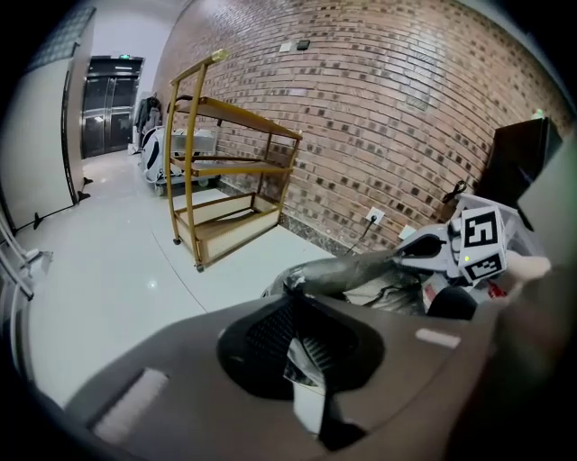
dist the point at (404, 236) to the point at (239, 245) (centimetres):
101.6
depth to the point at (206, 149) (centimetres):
102.2
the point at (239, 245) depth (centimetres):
77.7
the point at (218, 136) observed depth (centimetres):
111.4
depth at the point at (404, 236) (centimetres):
70.8
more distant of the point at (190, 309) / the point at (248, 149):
point at (248, 149)
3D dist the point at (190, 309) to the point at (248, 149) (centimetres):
115.3
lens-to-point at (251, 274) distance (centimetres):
64.2
